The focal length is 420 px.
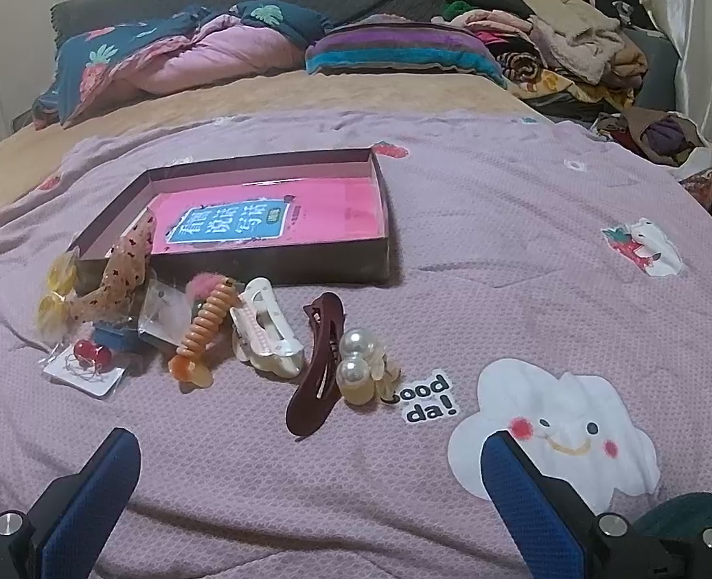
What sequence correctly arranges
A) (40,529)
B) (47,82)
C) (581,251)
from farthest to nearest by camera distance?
(47,82) > (581,251) > (40,529)

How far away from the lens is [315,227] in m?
0.416

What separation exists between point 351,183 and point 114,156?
1.549 feet

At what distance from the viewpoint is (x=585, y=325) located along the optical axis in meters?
0.297

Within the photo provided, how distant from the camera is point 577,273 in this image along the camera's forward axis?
0.348m

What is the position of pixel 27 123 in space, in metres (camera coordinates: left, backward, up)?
(1.930, -1.818, 1.060)

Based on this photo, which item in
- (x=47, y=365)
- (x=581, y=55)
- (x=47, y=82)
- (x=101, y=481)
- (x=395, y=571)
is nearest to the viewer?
(x=101, y=481)

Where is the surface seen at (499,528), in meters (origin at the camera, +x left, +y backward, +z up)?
(-0.082, -0.194, -0.127)

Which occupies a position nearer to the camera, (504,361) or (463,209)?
(504,361)

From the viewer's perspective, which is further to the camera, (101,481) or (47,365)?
(47,365)

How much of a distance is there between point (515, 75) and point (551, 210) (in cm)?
138.1

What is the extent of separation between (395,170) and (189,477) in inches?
16.90

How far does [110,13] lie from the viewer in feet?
5.401

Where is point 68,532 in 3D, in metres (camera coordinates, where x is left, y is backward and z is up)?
(0.056, -0.059, -0.048)

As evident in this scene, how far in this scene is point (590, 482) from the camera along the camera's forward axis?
0.675 feet

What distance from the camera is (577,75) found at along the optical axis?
143.9 cm

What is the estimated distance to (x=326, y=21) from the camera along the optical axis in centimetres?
139.1

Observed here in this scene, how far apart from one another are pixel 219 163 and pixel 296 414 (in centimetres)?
39.0

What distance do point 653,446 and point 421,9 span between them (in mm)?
2200

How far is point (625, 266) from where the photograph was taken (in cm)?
36.0

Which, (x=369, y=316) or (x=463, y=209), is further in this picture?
(x=463, y=209)

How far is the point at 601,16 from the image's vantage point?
1406mm

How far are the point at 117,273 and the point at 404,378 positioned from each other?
0.704 ft
